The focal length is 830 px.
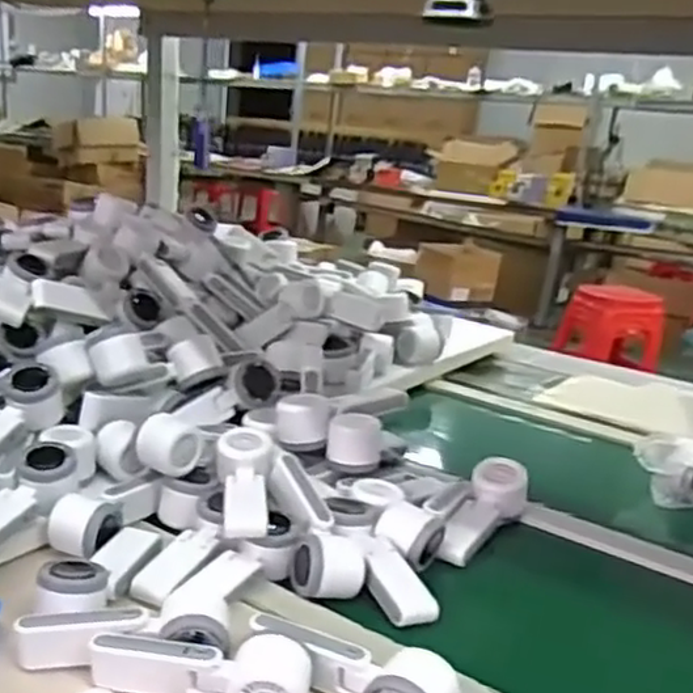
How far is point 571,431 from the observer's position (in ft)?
4.425

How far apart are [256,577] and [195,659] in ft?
0.513

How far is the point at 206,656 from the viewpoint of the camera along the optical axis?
23.03 inches

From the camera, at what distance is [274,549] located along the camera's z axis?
764 mm

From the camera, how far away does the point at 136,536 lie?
77.8 centimetres

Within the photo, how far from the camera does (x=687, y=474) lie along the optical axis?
1049 millimetres

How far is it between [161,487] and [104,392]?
0.474 feet

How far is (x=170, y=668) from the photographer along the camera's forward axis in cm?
58.3

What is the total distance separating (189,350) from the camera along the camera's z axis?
1.005 metres

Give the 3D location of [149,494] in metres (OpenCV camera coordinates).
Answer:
(-0.212, 0.161, 0.863)

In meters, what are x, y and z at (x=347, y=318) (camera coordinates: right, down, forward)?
(-0.002, -0.035, 1.306)

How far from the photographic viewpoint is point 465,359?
5.117ft

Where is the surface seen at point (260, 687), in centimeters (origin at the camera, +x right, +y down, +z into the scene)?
(-6.1, 24.6, 56.4)

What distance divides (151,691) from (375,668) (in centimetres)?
17.0

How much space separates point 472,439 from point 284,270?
416 mm

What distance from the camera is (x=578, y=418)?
1.378 meters

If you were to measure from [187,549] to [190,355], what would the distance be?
0.302m
